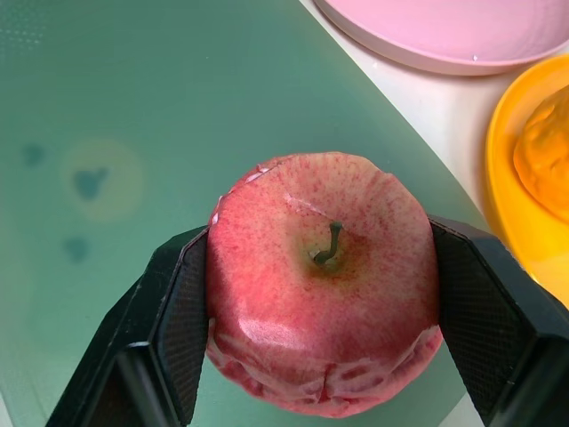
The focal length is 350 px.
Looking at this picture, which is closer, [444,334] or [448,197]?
[444,334]

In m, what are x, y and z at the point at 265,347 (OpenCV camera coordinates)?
(-0.003, 0.028, 0.073)

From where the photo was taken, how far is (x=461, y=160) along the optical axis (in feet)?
0.64

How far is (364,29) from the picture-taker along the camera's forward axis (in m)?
0.21

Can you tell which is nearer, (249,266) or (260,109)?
(249,266)

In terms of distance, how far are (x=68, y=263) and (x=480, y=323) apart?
0.513 ft

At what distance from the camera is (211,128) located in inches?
7.28

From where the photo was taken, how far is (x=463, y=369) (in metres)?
0.07

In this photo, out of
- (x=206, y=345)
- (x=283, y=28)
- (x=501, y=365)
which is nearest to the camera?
(x=501, y=365)

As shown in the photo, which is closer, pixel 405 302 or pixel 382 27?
pixel 405 302

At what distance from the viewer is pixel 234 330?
0.247 feet

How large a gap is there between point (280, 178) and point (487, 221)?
0.457ft

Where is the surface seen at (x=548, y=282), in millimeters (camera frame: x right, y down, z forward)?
(130, 34, 168)

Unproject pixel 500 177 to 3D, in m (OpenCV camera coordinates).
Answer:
(0.119, -0.019, 0.187)

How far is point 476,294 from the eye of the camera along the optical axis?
0.07 meters

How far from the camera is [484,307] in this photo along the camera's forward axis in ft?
0.22

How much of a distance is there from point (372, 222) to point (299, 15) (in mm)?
187

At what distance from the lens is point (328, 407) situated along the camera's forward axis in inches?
3.08

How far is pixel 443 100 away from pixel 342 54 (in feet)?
0.22

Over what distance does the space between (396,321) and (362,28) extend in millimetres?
189

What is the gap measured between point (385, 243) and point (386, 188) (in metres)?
0.02

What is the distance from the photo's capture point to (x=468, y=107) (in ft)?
0.69

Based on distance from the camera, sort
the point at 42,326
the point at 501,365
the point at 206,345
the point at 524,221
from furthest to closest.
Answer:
the point at 524,221 > the point at 42,326 > the point at 206,345 > the point at 501,365
